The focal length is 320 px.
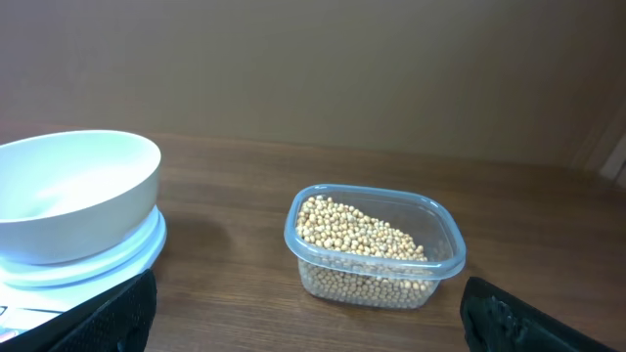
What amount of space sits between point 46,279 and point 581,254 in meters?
0.57

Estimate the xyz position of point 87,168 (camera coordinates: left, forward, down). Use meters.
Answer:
(0.252, 0.356, -0.008)

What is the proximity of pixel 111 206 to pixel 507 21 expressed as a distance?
60.9cm

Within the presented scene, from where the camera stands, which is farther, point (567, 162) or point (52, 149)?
point (567, 162)

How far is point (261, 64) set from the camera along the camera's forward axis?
0.56 m

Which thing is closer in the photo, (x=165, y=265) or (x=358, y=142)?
(x=165, y=265)

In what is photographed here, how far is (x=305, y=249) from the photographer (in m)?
0.26

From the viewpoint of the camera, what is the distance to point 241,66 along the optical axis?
22.19 inches

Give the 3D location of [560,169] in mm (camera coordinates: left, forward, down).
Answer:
(-490, 612, -11)

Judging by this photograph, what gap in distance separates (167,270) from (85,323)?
28.3 centimetres

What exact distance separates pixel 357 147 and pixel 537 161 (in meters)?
0.36

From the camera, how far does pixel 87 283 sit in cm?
27.1

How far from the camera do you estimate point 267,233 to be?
386 mm

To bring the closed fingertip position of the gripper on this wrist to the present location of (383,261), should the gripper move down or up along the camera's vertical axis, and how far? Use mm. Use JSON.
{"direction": "down", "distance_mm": 34}

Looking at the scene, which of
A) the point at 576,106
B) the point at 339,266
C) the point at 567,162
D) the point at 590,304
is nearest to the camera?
the point at 339,266

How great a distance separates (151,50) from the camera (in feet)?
1.83

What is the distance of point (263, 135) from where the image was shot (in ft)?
2.06

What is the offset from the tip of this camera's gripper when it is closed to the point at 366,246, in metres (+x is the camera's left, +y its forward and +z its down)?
(-0.055, 0.210, 0.034)

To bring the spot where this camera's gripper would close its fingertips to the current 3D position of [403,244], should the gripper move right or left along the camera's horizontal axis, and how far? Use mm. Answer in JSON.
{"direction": "right", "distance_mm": 98}

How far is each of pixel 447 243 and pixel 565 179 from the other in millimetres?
443

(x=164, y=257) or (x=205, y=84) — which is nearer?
(x=164, y=257)

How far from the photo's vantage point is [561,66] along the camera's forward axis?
1.764ft

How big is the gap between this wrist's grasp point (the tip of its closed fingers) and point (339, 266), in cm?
16.5

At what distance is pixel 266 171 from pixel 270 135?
12.9 cm

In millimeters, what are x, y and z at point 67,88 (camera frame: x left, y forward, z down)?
(461, 598, -166)

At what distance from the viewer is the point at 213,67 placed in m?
0.57

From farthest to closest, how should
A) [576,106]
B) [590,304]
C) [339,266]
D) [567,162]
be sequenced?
[567,162] > [576,106] > [590,304] > [339,266]
